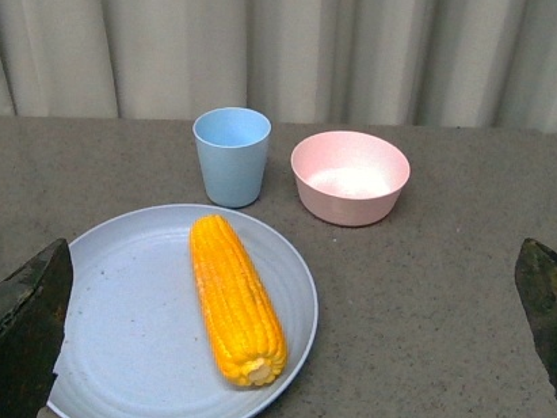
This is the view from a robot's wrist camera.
[request] Please work out how wide the corn at pixel (245, 334) is.
[reply] Looks like 48 mm.
